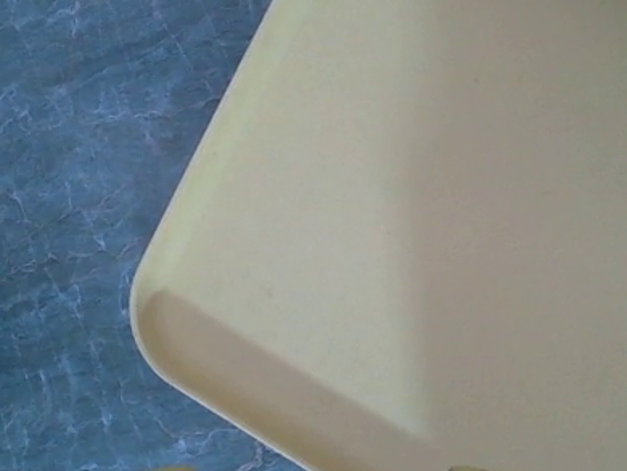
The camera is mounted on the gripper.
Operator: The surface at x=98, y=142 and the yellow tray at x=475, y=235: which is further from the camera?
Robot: the surface at x=98, y=142
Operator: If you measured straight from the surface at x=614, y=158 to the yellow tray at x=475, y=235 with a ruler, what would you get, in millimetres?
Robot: approximately 55mm
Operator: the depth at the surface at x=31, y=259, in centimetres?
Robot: approximately 27.8cm
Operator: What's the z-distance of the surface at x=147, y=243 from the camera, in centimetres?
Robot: approximately 26.5cm
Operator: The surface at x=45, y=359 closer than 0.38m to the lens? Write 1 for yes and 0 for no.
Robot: 1
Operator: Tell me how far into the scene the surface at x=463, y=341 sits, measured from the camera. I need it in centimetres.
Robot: approximately 22.9cm
